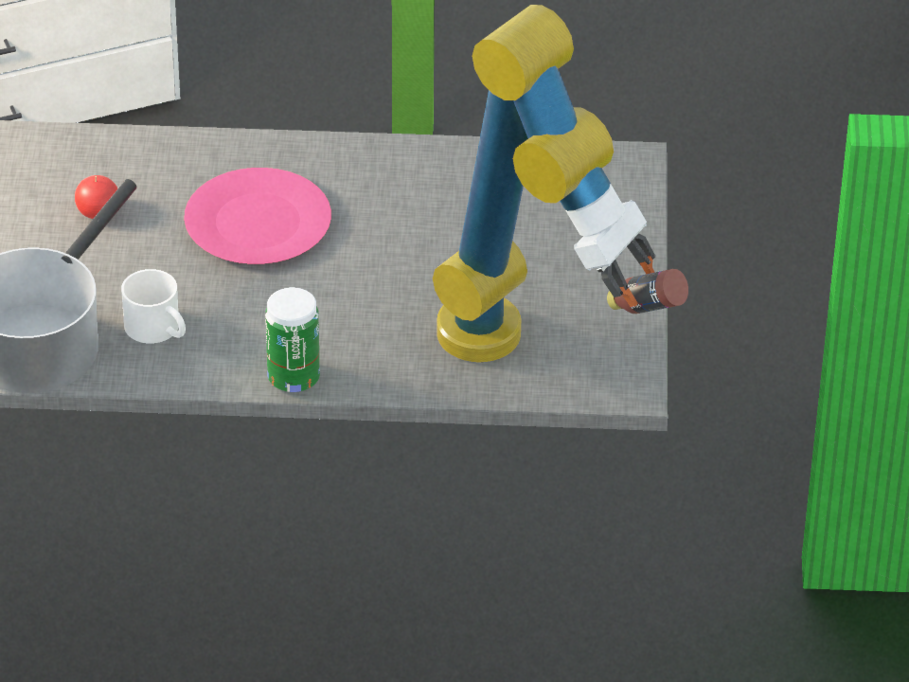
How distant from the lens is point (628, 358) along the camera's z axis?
18.158ft

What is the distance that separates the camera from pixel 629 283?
5.233 metres

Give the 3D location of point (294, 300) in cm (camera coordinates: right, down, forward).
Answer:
(-23.6, -5.9, 540.0)

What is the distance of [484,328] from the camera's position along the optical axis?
5.510m

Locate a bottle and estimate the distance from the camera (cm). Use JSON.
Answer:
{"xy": [653, 292], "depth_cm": 519.3}

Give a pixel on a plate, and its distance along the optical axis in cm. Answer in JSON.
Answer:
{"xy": [258, 215], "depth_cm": 576.0}

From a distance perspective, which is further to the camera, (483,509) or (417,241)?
(483,509)

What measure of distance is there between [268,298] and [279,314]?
250 millimetres

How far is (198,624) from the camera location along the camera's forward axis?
609.7cm

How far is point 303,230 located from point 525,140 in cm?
61.2

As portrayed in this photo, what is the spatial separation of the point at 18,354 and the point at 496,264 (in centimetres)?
71.8

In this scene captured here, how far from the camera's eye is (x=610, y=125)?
7.059m

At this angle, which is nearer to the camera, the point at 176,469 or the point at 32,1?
the point at 176,469

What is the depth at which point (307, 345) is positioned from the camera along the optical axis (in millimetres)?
5410

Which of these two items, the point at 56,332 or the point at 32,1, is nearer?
the point at 56,332

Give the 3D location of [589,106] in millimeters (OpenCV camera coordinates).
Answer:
(261, -453, 7100)

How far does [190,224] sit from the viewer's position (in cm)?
572.7

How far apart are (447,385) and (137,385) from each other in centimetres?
46.3

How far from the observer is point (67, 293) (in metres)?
5.571
